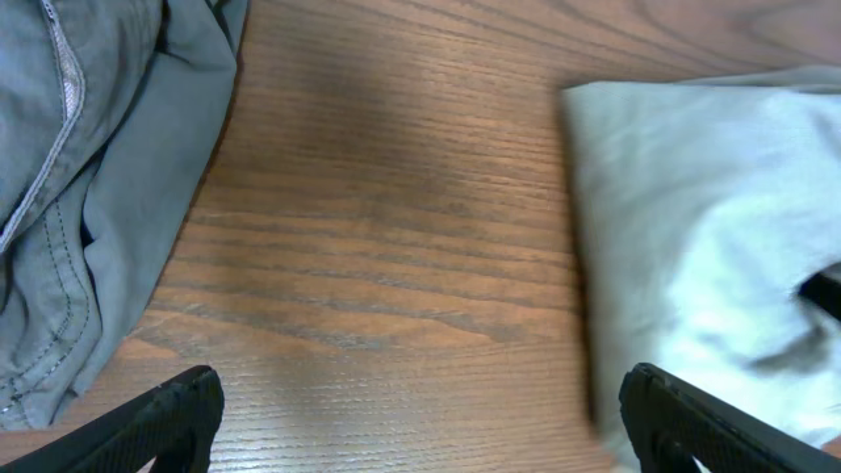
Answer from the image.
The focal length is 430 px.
fingertips to the darker grey garment near (118, 100), forward component along the gripper's axis only? Answer: about 10.8 cm
Quick one: lateral offset from the jaws to the white garment near (707, 158)? Answer: right 18.2 cm
What distance along the pointing axis separates the jaws from the white garment near (707, 158)? Answer: about 19.6 cm
In the wrist camera, up or down from the end effector centerline, how far is the darker grey garment near (118, 100)? Answer: up 4.6 cm
Could you tell me how far to the left or right the darker grey garment near (118, 100) is from the fingers? Answer: left 12.4 cm
